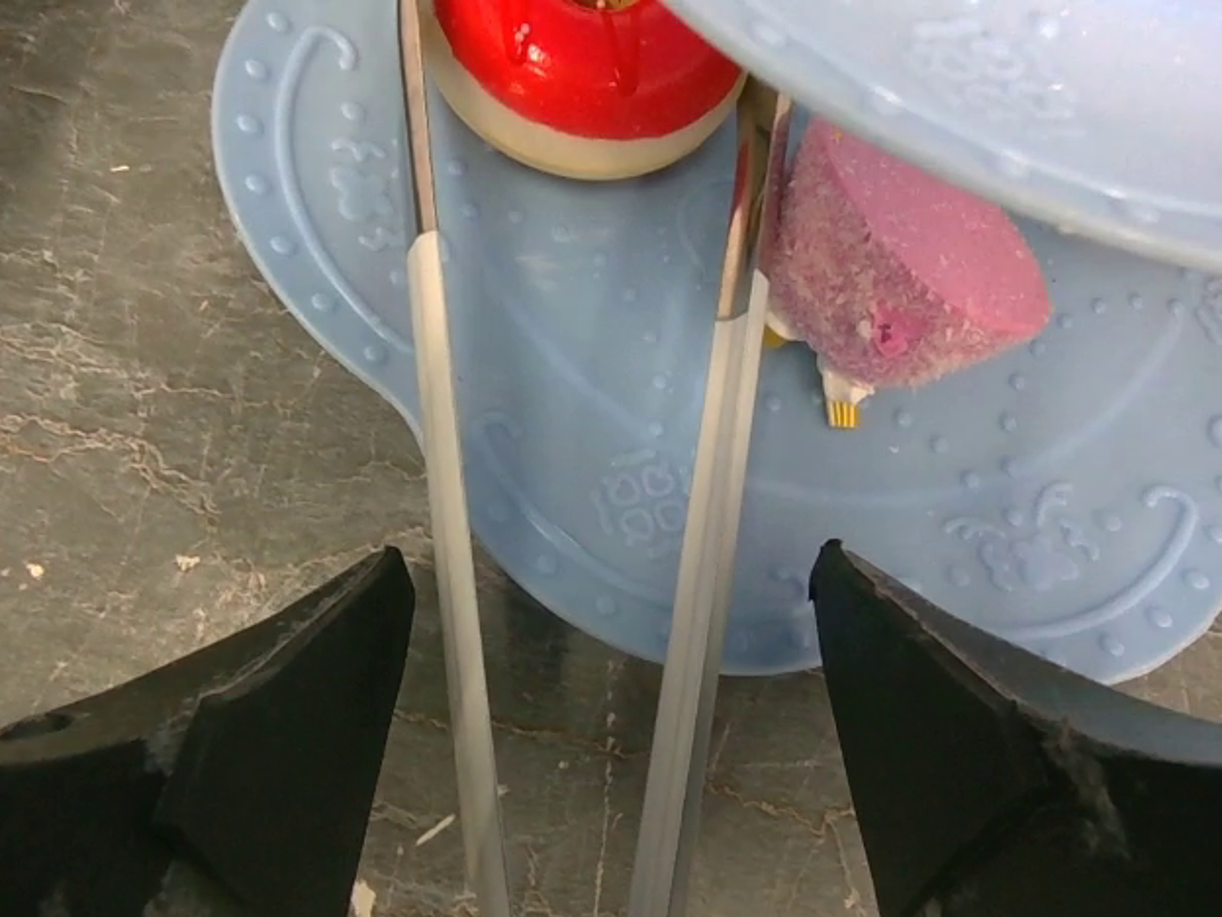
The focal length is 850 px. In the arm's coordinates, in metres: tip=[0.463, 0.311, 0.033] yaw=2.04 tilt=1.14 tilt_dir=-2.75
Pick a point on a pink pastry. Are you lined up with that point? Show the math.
Pink pastry: pixel (903, 273)
Where the gripper would land if lowered vertically: (609, 569)
Gap right in the image ≈ 0.043 m
Gap up in the image ≈ 0.044 m
Image right, in the arm's axes = (cos(yaw), sin(yaw)) = (cos(2.04), sin(2.04)) = (-0.452, 0.892)
Image up, in the arm's axes = (-sin(yaw), cos(yaw)) = (-0.892, -0.452)
Move = gap right * image right + gap up * image up = 0.043 * (-0.452, 0.892) + 0.044 * (-0.892, -0.452) = (-0.059, 0.018) m
New position = tip + move = (0.463, 0.311) + (-0.059, 0.018) = (0.404, 0.329) m
Length of the move = sqrt((-0.059)^2 + 0.018^2) = 0.062 m
Lined up (within 0.02 m)? 0.062 >= 0.02, so no
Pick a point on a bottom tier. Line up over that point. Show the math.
Bottom tier: pixel (1054, 488)
Where the gripper would land if lowered vertically: (609, 569)
Gap right in the image ≈ 0.095 m
Gap up in the image ≈ 0.019 m
Image right, in the arm's axes = (cos(yaw), sin(yaw)) = (cos(2.04), sin(2.04)) = (-0.452, 0.892)
Image up, in the arm's axes = (-sin(yaw), cos(yaw)) = (-0.892, -0.452)
Move = gap right * image right + gap up * image up = 0.095 * (-0.452, 0.892) + 0.019 * (-0.892, -0.452) = (-0.060, 0.076) m
New position = tip + move = (0.463, 0.311) + (-0.060, 0.076) = (0.403, 0.387) m
Length of the move = sqrt((-0.060)^2 + 0.076^2) = 0.097 m
Already lined up (within 0.02 m)? 0.097 >= 0.02, so no
